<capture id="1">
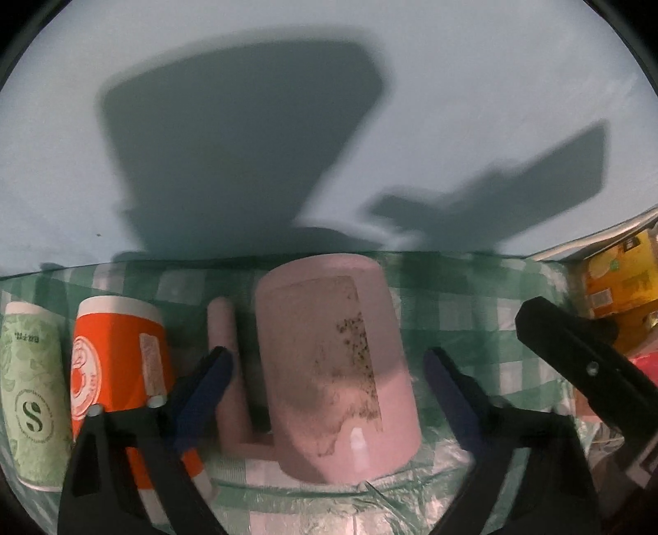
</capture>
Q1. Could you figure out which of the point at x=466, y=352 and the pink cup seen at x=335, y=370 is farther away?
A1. the point at x=466, y=352

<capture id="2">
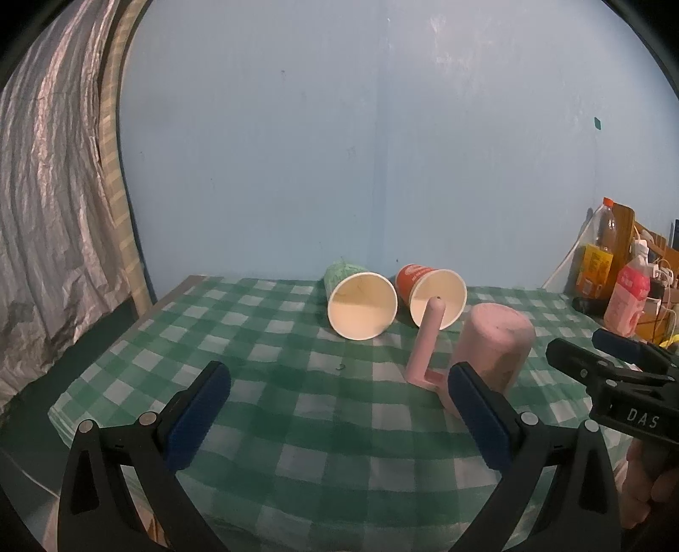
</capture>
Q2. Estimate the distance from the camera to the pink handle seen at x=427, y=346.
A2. roughly 23.1 centimetres

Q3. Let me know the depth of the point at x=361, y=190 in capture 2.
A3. roughly 41.7 centimetres

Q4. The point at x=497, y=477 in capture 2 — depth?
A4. roughly 13.8 centimetres

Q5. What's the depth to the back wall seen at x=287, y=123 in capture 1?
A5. roughly 6.2 centimetres

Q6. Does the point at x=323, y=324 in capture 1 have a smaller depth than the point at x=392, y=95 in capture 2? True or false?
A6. true

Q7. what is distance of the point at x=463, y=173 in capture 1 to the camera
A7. roughly 8.9 centimetres

